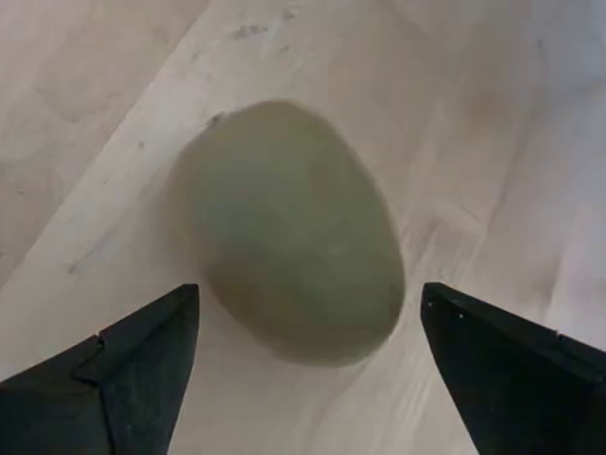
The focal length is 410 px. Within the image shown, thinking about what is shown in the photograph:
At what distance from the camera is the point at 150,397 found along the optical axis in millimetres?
73

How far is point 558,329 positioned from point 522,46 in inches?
5.46

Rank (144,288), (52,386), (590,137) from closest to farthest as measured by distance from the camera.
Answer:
1. (52,386)
2. (144,288)
3. (590,137)

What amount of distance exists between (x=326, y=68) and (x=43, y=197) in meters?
0.106

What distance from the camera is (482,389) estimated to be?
8.3 cm

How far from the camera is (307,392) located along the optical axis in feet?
0.434

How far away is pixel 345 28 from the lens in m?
0.160

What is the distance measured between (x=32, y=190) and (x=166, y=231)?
3.7cm

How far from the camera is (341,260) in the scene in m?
0.143

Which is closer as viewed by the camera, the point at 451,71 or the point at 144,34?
the point at 144,34

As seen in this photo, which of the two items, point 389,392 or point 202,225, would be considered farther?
point 389,392

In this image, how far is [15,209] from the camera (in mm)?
100

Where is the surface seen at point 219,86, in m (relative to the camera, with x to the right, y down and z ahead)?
(-0.028, -0.046, 0.132)

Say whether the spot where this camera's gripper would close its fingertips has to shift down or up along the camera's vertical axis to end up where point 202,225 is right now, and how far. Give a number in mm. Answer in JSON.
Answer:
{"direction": "up", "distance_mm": 20}

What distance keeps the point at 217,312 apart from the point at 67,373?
0.065 metres

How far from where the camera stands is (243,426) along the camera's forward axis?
4.75 inches

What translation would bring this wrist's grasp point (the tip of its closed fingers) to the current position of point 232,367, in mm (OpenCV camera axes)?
(-23, 23, 12)

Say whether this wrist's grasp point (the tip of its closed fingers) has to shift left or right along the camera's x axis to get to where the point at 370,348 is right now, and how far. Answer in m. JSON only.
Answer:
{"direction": "right", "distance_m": 0.022}

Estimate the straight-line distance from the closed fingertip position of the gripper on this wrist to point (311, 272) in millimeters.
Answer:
27

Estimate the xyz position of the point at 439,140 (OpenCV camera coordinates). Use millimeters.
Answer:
(57, -36, 176)

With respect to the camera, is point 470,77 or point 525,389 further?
point 470,77

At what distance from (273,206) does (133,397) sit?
3.08 inches

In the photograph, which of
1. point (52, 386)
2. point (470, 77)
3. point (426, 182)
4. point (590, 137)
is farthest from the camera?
point (590, 137)

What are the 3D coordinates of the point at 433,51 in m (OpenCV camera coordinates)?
(0.056, -0.077, 0.182)

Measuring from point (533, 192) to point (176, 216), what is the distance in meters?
0.167

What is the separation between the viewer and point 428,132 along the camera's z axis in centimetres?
17.4

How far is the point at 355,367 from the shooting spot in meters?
0.142
